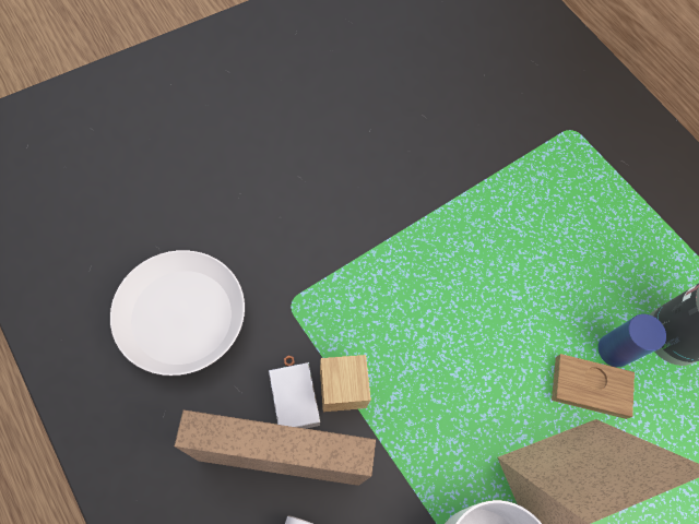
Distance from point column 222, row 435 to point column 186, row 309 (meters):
0.192
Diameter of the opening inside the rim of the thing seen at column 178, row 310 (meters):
0.129
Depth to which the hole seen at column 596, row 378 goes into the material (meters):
0.004
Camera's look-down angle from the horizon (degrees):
66
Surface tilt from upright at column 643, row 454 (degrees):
25
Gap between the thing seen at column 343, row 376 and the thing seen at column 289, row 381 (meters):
0.006
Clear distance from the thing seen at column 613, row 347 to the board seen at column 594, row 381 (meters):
0.005
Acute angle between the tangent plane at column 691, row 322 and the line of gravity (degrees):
0
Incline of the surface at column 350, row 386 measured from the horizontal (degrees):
0
